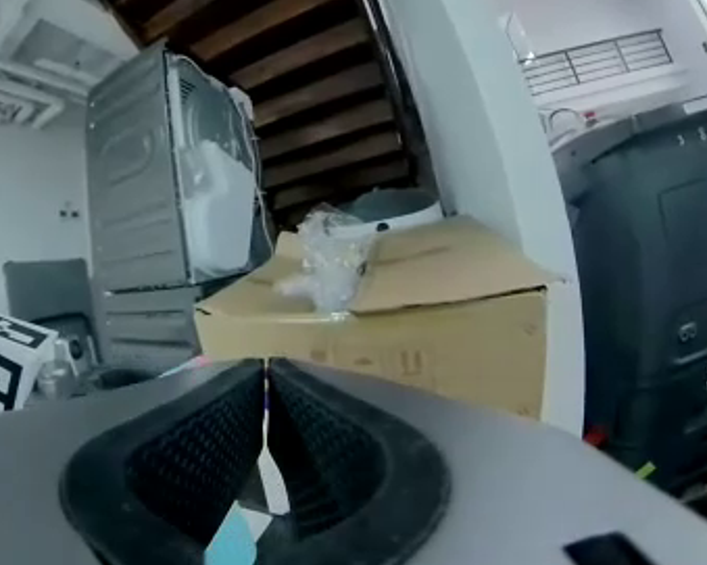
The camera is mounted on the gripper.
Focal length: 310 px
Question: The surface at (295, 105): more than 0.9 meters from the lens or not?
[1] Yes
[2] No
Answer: [1] Yes

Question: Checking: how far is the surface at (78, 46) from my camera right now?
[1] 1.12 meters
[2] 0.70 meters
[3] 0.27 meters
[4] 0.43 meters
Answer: [1] 1.12 meters

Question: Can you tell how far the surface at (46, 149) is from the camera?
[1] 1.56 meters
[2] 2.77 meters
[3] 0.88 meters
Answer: [1] 1.56 meters

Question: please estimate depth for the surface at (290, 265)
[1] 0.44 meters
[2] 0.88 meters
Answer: [2] 0.88 meters

